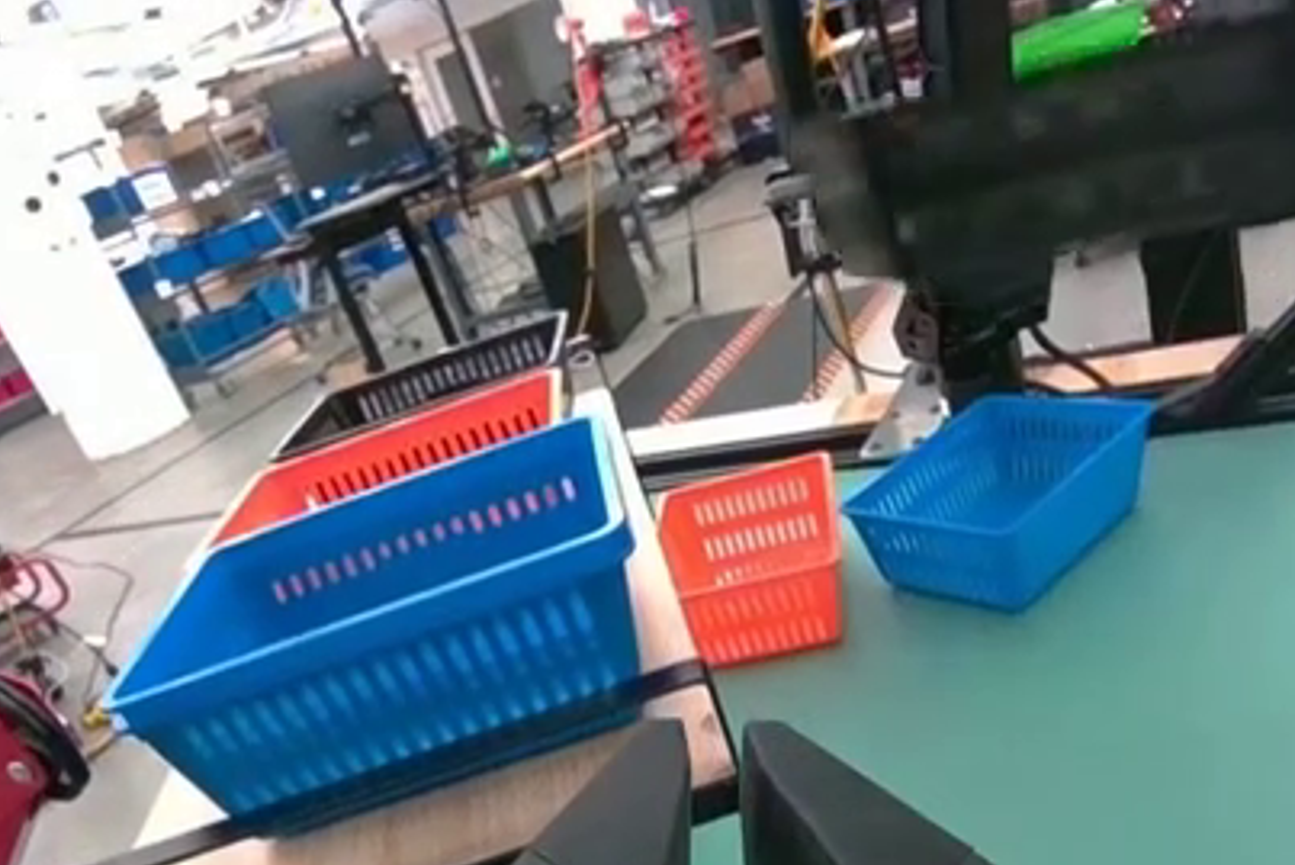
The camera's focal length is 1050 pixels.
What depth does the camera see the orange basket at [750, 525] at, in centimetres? Around 67.1 centimetres.
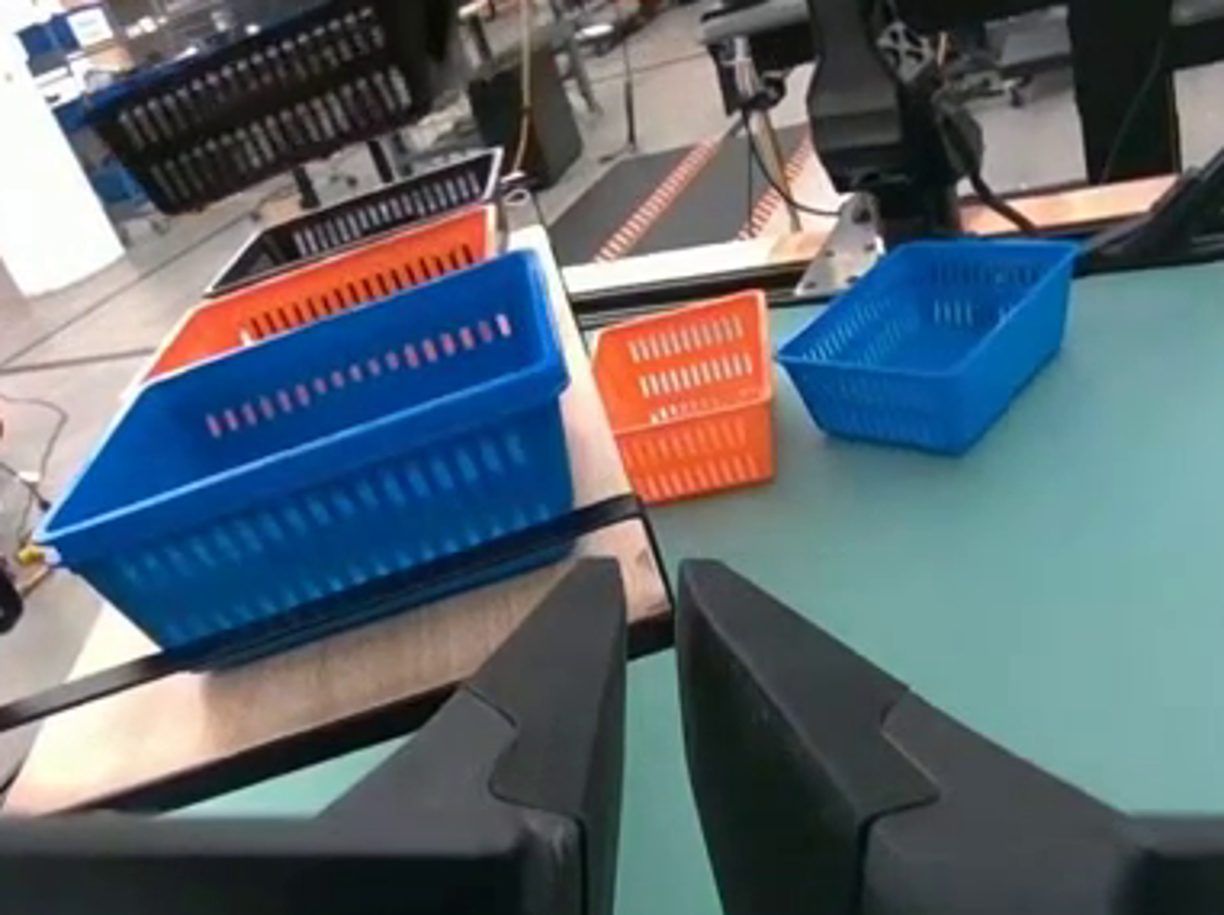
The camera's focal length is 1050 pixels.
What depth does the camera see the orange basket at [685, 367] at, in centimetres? Around 67.9 centimetres.
